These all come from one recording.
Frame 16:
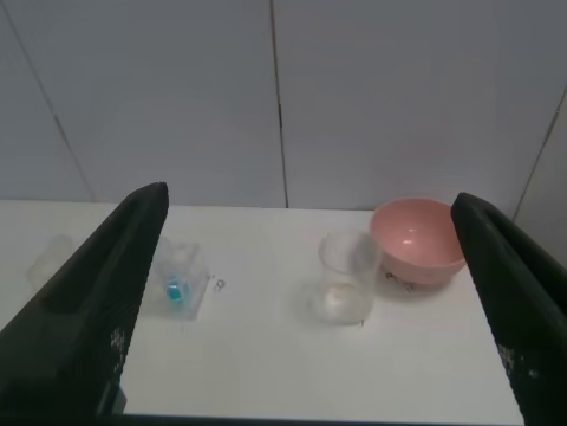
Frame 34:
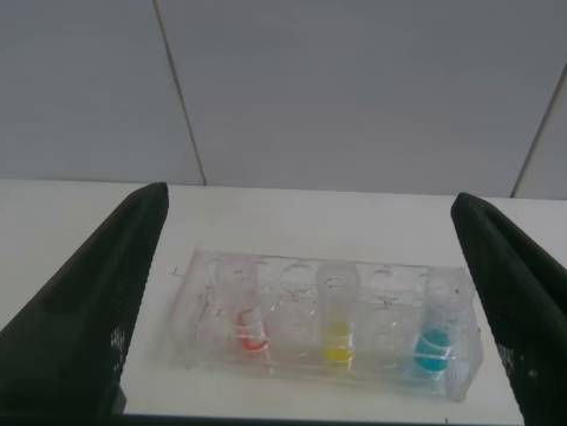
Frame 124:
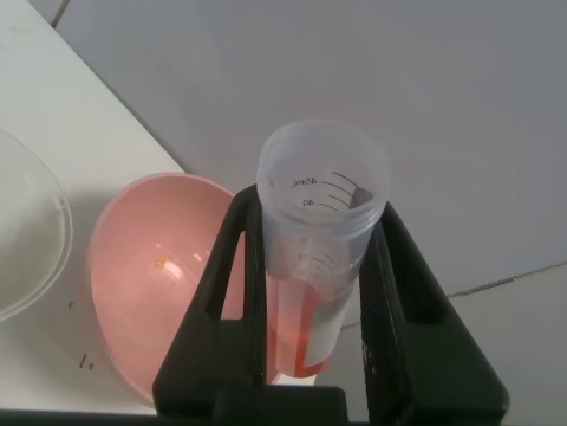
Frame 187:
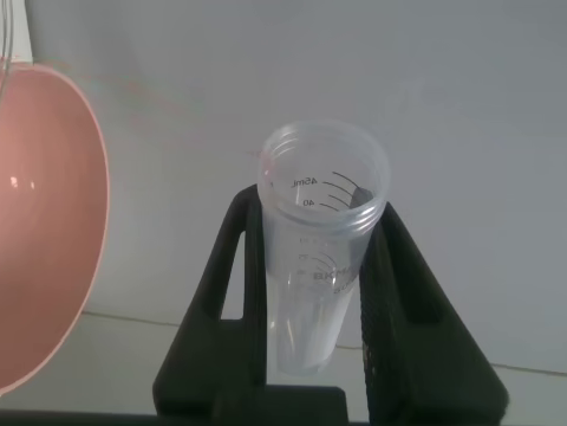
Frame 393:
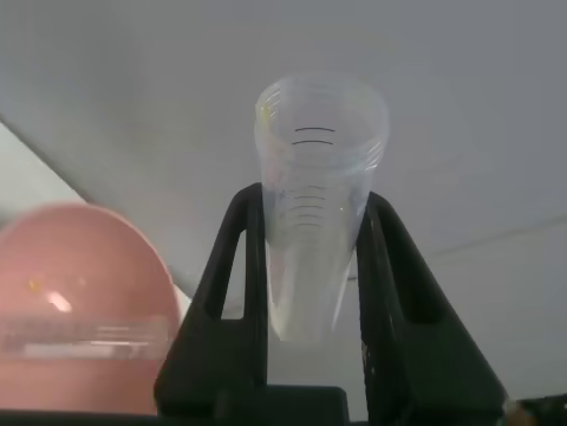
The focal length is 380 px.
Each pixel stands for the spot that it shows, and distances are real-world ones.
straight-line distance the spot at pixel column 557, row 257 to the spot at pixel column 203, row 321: 41.1 centimeters.
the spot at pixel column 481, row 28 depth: 23.7 centimeters.
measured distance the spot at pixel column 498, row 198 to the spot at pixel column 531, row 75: 10.9 centimeters.
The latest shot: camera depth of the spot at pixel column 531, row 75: 25.6 centimeters.
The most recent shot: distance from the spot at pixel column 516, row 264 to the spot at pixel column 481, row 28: 24.9 centimeters.
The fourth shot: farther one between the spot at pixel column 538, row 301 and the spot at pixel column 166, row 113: The spot at pixel column 538, row 301.
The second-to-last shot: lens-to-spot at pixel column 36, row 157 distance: 21.9 centimeters.
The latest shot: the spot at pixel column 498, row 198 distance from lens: 32.9 centimeters.
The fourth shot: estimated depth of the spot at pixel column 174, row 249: 34.2 centimeters.
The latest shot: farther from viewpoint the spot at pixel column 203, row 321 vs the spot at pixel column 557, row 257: The spot at pixel column 557, row 257.
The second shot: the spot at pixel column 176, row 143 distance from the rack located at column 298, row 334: 29.2 centimeters.
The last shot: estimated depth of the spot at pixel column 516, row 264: 38.6 centimeters.
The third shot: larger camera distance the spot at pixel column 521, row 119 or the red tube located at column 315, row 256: The spot at pixel column 521, row 119.
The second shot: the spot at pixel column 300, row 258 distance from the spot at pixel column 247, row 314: 9.7 centimeters.
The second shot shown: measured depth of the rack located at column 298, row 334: 35.2 centimeters.
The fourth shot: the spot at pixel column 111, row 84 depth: 27.6 centimeters.
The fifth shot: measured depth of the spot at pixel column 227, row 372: 7.0 centimeters.
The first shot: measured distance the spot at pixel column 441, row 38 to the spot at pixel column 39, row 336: 56.3 centimeters.
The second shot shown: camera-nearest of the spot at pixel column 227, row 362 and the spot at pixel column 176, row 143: The spot at pixel column 227, row 362.
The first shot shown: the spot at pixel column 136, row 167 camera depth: 70.0 centimeters.
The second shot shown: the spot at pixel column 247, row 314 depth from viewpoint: 37.0 centimeters.
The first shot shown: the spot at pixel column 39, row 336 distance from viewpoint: 6.8 centimeters.
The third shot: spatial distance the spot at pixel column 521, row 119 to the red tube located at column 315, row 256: 23.0 centimeters.
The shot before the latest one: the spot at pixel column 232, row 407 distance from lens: 6.3 centimeters.
